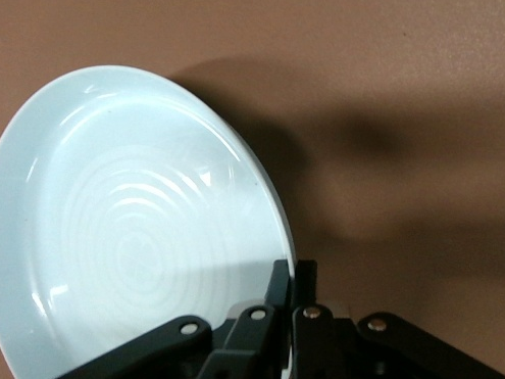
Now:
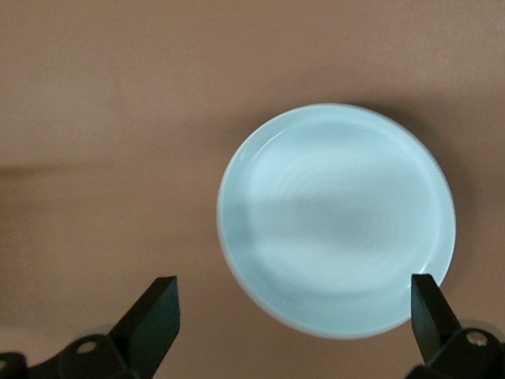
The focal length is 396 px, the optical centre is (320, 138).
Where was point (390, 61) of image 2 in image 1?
[229, 10]
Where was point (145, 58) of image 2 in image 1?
out of view
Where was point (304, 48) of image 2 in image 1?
[123, 8]
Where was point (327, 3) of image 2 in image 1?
out of view
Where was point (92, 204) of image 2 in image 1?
out of view
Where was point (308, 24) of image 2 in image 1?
out of view
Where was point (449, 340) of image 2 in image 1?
on the gripper
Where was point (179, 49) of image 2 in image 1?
out of view
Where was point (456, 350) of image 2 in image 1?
on the gripper
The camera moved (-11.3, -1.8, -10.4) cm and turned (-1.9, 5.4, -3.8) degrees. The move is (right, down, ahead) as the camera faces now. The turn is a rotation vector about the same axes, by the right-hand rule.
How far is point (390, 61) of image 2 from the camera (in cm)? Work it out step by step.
Same point in image 1: (229, 10)
Lens distortion: small
Without the rotation = (229, 10) rotated by (1.9, -5.4, 3.8) degrees = (197, -15)
Parallax in x = 197 - 390 = -193 px
Pixels from centre = 197 - 320 = -123 px
Depth = (focal length · move right - pixels from centre · move ahead) / parallax = (396 · (-11.3) - (-123) · (-10.4)) / (-193) = (-4474.8 - 1279.2) / (-193) = -5754 / (-193) = 29.8 cm
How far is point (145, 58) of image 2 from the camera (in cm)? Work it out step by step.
Same point in image 1: out of view, so can't triangulate
Estimated depth ≈ 34.2 cm
